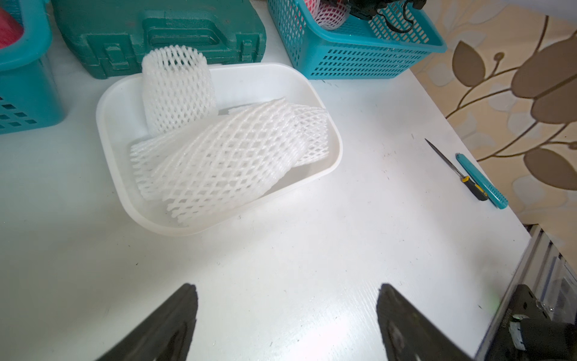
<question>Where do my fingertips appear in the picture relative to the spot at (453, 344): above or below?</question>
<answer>Above</answer>
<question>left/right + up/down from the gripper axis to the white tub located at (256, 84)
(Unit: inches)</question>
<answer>Left: 1.8 inches and up: 2.8 inches</answer>
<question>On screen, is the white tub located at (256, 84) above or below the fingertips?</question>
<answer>Above</answer>
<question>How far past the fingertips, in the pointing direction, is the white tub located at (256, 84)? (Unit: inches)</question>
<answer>9.8 inches</answer>
